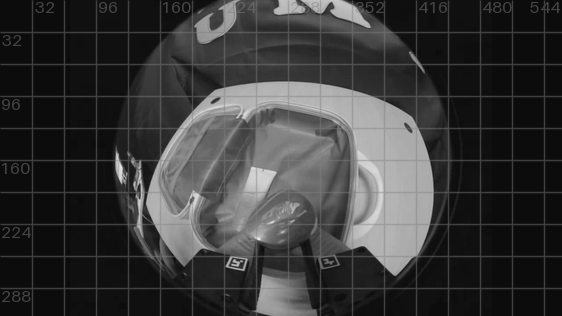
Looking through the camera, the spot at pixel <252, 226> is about 10.9 centimetres away.
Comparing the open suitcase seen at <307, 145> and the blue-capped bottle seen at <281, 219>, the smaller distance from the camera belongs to the blue-capped bottle.
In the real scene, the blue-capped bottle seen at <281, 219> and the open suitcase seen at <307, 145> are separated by 21.7 centimetres, point to point.
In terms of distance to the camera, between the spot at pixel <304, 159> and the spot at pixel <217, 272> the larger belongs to the spot at pixel <304, 159>.
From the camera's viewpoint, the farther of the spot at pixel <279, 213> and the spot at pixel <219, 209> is the spot at pixel <219, 209>.
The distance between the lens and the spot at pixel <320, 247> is 9.0 centimetres.
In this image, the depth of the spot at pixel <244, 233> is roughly 11.6 centimetres.
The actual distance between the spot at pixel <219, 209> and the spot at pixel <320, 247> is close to 21.0 centimetres.
